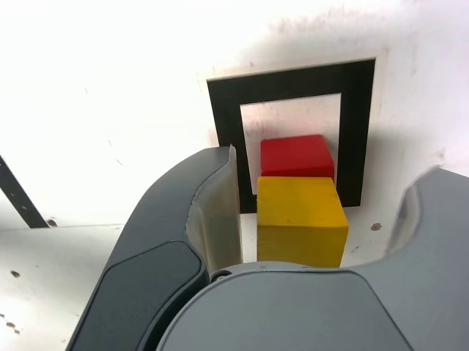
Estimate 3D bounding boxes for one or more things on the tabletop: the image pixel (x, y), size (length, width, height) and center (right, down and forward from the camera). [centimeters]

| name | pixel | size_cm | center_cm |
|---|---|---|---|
| red cube | [309, 156] | [3.9, 0.8, 3.9] | [3.6, -1.3, 17.3] |

